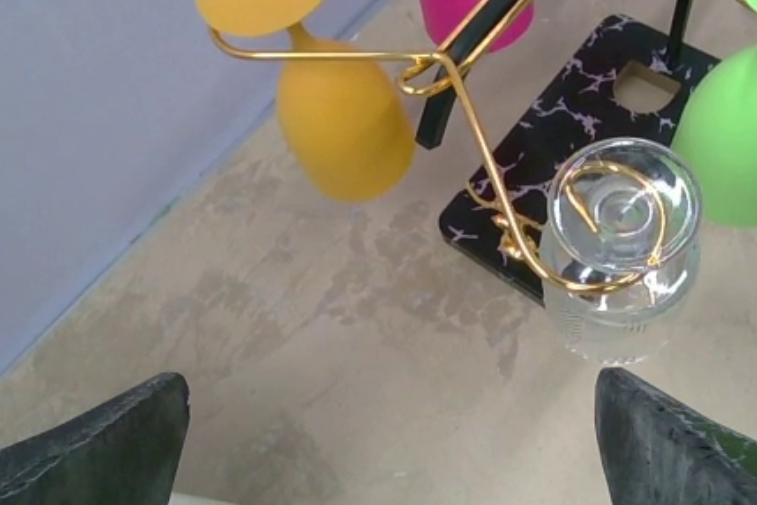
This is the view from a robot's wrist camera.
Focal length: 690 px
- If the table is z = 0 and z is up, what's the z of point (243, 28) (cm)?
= 28.1
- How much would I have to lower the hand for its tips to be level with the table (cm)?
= 37.8
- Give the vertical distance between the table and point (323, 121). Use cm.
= 19.6
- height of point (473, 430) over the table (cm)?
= 0.0
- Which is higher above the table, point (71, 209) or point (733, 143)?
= point (733, 143)
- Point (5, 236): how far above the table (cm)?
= 9.0
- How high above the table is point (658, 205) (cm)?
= 28.1
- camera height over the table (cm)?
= 52.1
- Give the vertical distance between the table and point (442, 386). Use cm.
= 0.0
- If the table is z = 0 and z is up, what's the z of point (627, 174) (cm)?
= 28.2
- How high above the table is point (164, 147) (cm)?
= 4.0
